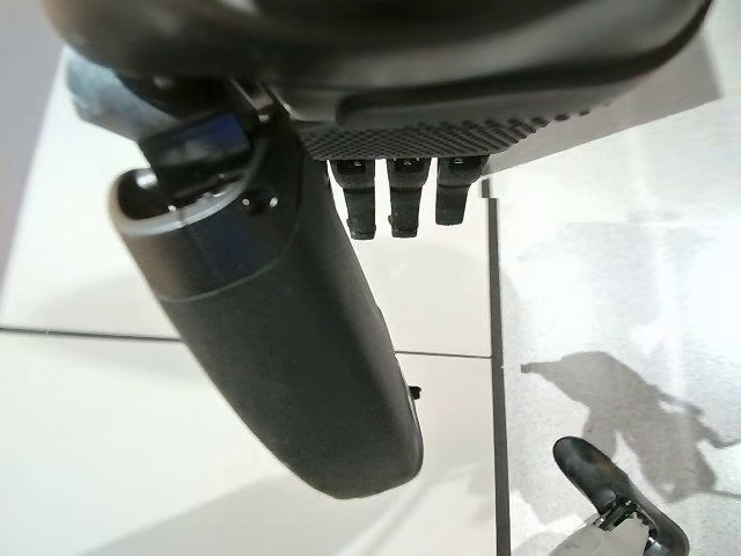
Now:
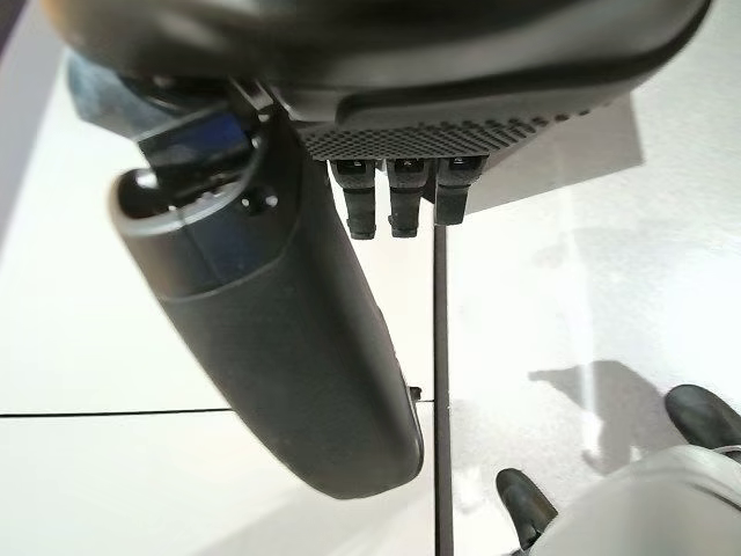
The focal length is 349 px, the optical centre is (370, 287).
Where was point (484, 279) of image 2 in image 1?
[544, 229]
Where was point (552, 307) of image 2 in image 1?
[628, 254]
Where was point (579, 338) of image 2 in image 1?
[661, 287]
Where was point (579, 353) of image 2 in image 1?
[661, 303]
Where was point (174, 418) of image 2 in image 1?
hidden
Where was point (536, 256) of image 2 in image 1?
[608, 199]
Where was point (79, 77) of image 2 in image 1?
on the gripper
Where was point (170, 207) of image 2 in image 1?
on the gripper
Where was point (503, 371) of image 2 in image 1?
[567, 326]
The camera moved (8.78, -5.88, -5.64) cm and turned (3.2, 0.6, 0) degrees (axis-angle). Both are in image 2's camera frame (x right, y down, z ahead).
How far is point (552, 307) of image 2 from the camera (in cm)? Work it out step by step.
Match in image 1: (628, 254)
Lens distortion: small
With the camera's turn undone = (628, 254) rotated by (-3.2, -0.6, 0) degrees = (621, 274)
Parallax in x = 621 - 552 = 69 px
Pixels from centre = 621 - 370 = 251 px
Depth = (focal length * move right - pixels from centre * move ahead) / parallax = (349 * 8.78 - 251 * (-5.64)) / 69 = (3064.22 - (-1415.64)) / 69 = 4479.86 / 69 = 64.9 cm
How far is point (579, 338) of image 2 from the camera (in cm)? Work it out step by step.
Match in image 1: (661, 287)
Lens distortion: small
With the camera's turn undone = (661, 287) rotated by (-3.2, -0.6, 0) degrees = (655, 306)
Parallax in x = 655 - 579 = 76 px
Pixels from centre = 655 - 370 = 285 px
Depth = (focal length * move right - pixels from centre * move ahead) / parallax = (349 * 8.78 - 285 * (-5.64)) / 76 = (3064.22 - (-1607.4)) / 76 = 4671.62 / 76 = 61.5 cm
